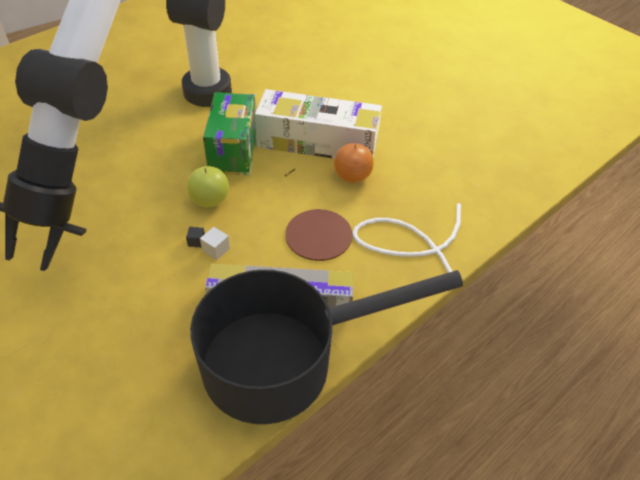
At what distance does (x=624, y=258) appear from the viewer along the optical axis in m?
2.132

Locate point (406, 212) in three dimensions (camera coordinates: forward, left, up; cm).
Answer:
(102.4, -13.9, 4.4)

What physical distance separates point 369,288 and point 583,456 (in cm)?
109.8

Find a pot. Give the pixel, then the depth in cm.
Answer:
(278, 339), 85.7 cm

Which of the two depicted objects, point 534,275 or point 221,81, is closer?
point 221,81

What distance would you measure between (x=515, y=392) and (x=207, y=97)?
120.0 centimetres

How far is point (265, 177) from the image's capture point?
1071 millimetres

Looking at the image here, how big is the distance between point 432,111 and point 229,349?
621 mm

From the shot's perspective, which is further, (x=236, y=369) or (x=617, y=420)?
(x=617, y=420)

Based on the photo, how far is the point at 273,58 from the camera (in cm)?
130.5

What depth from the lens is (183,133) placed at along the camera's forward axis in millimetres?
1142

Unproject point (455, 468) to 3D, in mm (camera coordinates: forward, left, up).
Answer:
(1649, -350, -591)

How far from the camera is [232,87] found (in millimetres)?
1236

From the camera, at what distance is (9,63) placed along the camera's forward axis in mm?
1273

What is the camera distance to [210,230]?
0.950 metres

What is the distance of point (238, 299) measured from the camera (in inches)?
33.31

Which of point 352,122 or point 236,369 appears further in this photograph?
point 352,122

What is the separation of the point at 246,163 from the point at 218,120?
8.3cm
